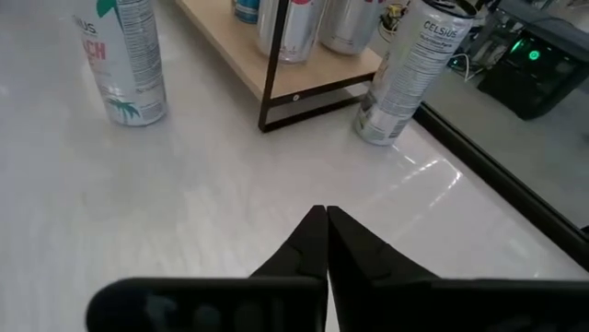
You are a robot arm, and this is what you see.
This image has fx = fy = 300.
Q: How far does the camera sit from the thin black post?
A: 26.4 cm
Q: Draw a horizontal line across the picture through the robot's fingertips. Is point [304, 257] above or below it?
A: below
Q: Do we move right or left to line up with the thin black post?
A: left
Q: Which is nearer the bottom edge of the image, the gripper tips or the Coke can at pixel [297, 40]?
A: the gripper tips
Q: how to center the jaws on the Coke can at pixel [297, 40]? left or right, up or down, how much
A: left by 1.0 cm, up by 7.2 cm
